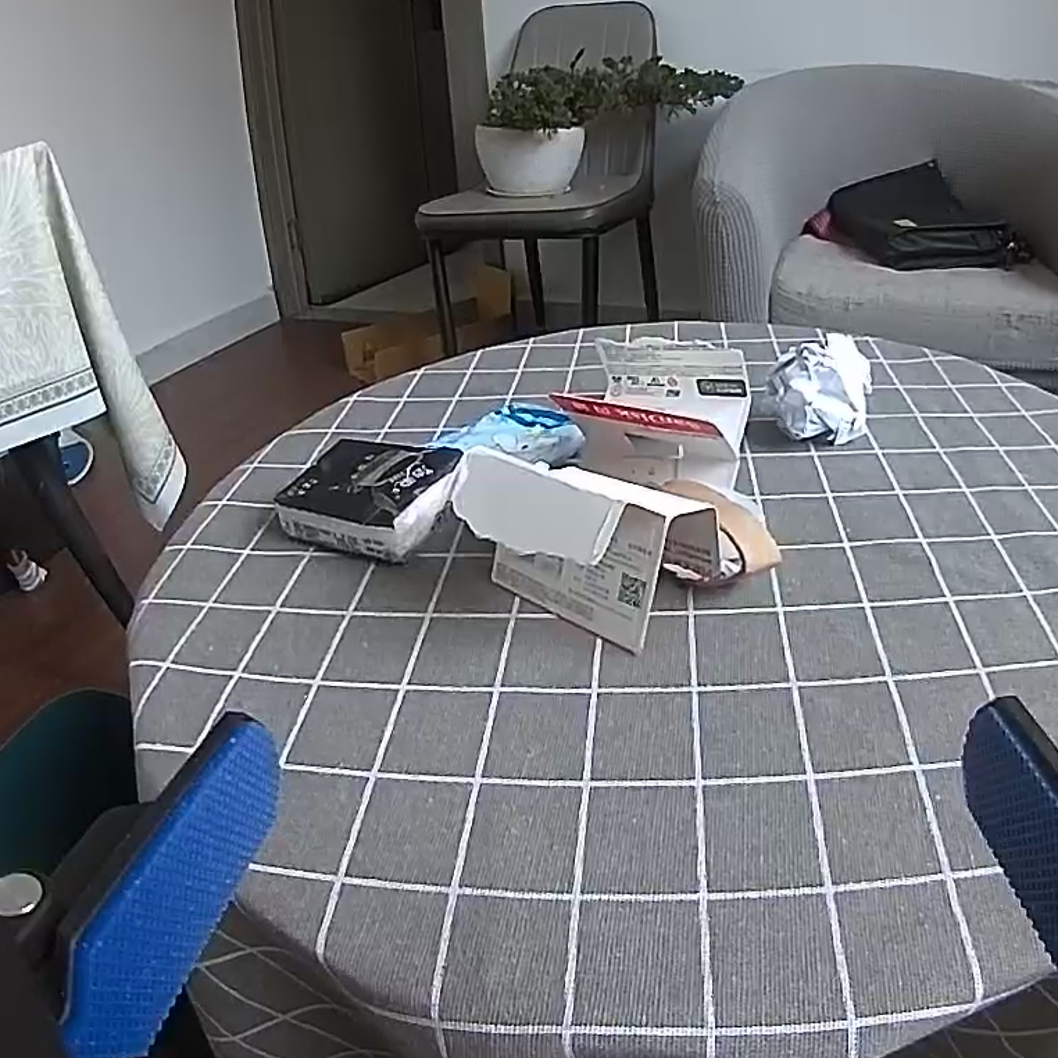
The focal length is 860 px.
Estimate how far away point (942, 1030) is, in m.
0.157
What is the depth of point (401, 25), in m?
2.661
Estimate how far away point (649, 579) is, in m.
0.281
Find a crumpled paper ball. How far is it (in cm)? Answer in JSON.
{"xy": [818, 390], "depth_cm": 39.7}
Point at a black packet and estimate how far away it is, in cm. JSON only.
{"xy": [367, 496], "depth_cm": 34.1}
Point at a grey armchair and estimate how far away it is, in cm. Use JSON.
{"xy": [921, 311], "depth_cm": 114.1}
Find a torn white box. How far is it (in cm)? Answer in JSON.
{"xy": [585, 549], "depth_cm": 25.5}
